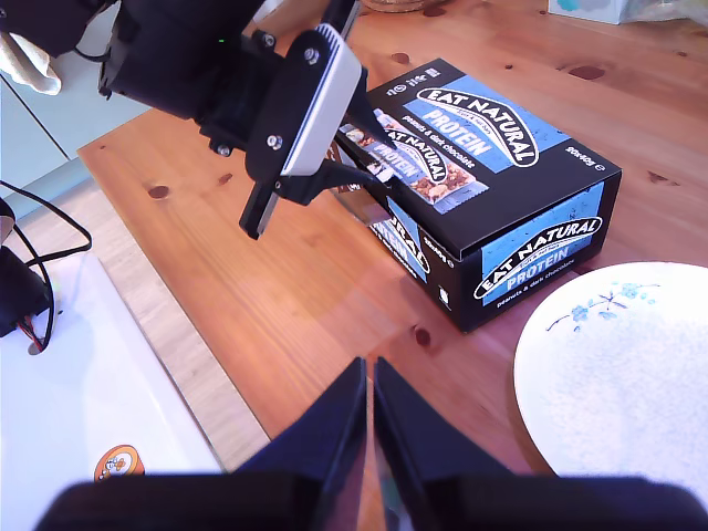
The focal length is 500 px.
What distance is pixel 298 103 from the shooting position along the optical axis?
0.249 metres

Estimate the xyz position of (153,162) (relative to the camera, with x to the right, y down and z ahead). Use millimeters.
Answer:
(-275, -140, 664)

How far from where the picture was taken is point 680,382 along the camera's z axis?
1.089 ft

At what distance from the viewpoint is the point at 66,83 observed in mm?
1941

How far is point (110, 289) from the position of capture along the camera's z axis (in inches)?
20.12

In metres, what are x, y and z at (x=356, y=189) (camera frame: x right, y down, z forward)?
(-0.004, -0.068, 0.434)

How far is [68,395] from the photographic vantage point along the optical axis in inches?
17.08

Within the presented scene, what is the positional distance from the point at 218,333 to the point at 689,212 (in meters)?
0.423

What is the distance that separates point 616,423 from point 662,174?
257mm

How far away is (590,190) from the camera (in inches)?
13.63

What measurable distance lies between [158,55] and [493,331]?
0.969ft

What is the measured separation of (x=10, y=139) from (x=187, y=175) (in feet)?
5.867

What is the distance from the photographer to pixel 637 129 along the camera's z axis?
50.8 centimetres

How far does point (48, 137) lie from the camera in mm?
2019

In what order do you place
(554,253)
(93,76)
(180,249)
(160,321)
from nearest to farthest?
(554,253) < (180,249) < (160,321) < (93,76)

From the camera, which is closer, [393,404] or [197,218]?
[393,404]

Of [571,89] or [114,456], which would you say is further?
[571,89]

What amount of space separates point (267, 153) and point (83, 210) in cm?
211.4

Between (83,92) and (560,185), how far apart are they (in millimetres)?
2156

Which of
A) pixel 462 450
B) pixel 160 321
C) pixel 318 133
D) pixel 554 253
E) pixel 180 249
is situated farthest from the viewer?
pixel 160 321

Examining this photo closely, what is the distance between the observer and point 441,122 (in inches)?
16.58

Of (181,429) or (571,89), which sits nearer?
(181,429)

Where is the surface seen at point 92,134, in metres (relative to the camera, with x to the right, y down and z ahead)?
(-1.126, -0.560, 2.106)
